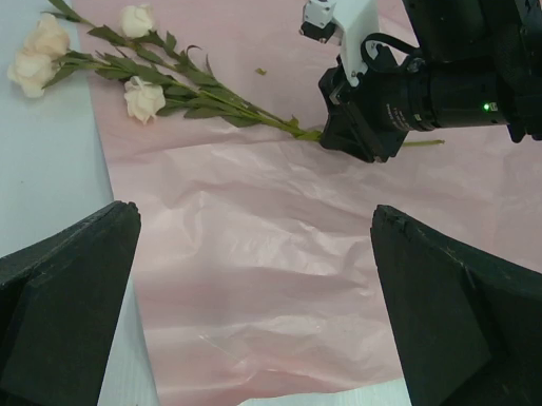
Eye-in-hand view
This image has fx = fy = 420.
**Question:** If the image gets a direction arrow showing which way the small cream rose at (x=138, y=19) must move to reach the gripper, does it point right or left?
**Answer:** Right.

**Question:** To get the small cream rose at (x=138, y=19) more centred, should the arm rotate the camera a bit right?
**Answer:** No.

